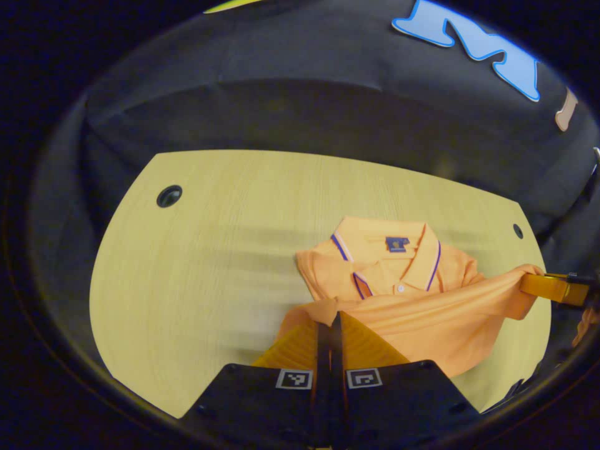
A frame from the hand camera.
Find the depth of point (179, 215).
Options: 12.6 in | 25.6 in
12.6 in
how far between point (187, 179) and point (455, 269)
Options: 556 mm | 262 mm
556 mm
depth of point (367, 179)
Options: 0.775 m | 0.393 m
0.393 m
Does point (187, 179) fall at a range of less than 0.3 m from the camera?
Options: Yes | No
No
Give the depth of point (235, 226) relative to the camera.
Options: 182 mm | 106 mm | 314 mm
314 mm
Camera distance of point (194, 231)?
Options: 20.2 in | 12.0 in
12.0 in
